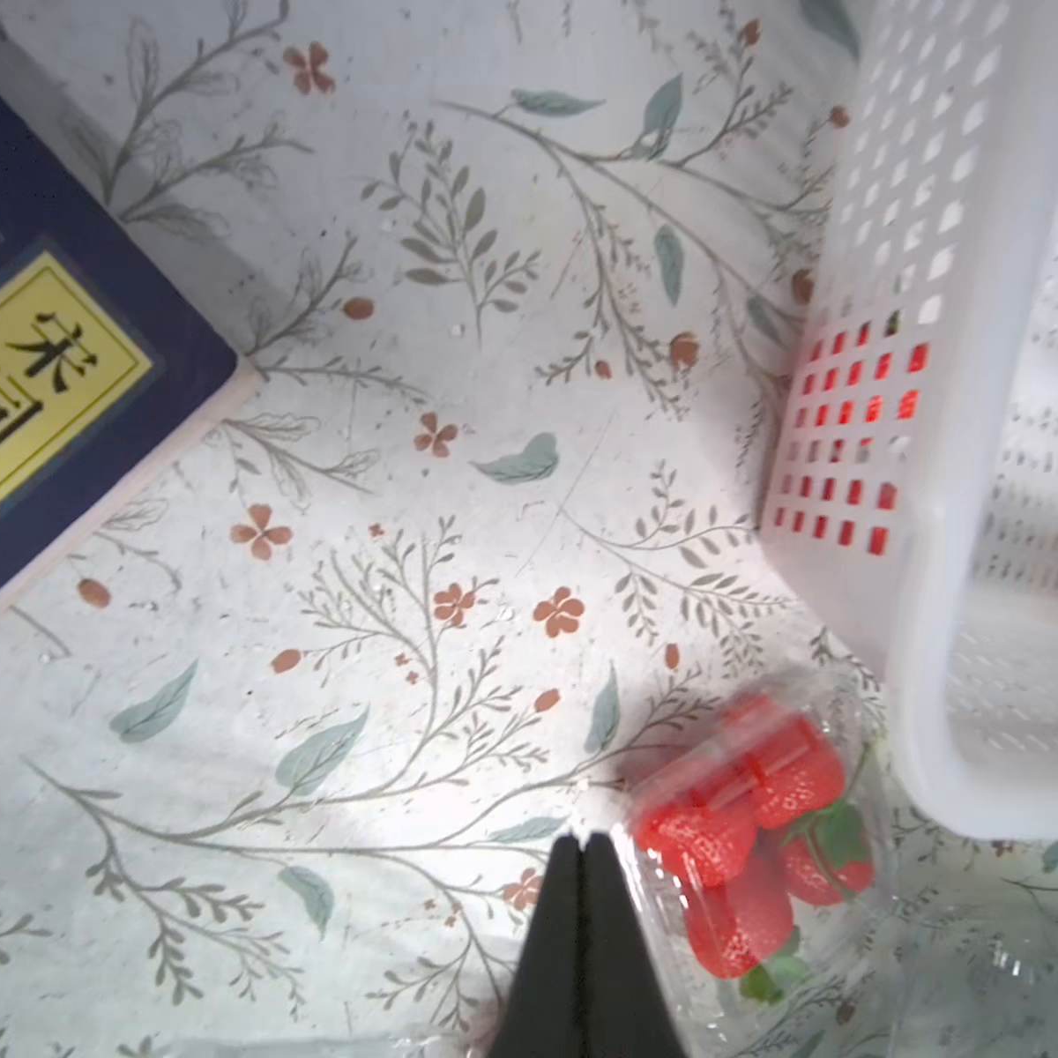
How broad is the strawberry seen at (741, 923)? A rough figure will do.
Approximately 37 mm.
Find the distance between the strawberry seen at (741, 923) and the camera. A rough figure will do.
Approximately 200 mm.
